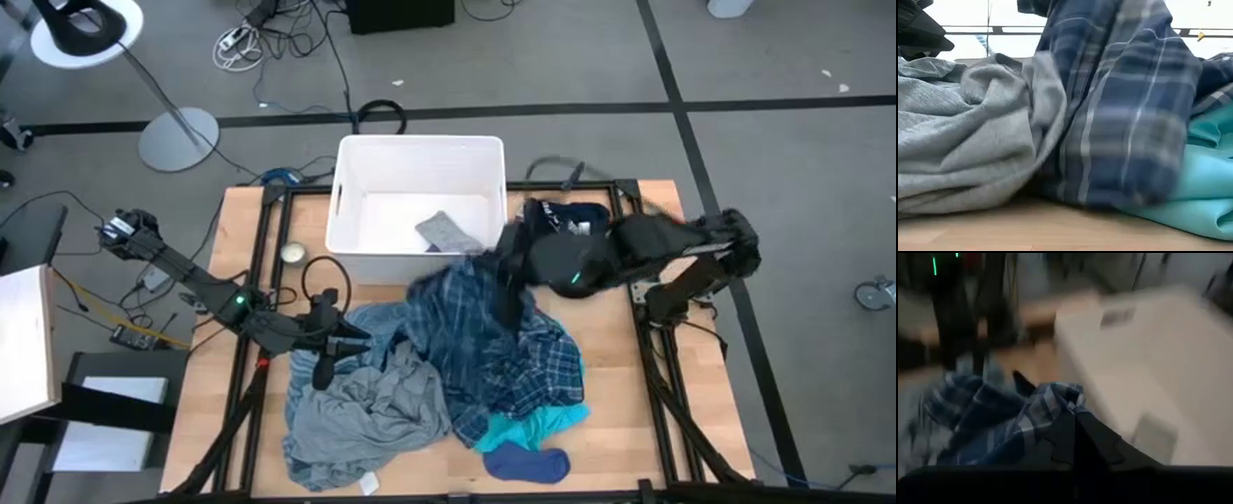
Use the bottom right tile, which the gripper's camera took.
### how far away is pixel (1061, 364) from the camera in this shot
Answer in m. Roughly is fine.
0.46 metres

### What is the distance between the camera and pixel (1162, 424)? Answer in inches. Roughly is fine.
21 inches

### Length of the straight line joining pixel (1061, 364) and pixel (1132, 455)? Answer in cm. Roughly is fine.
40 centimetres

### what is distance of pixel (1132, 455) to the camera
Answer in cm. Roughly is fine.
6 centimetres

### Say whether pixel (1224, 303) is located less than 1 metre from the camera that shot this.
nope

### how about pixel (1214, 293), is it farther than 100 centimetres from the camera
yep

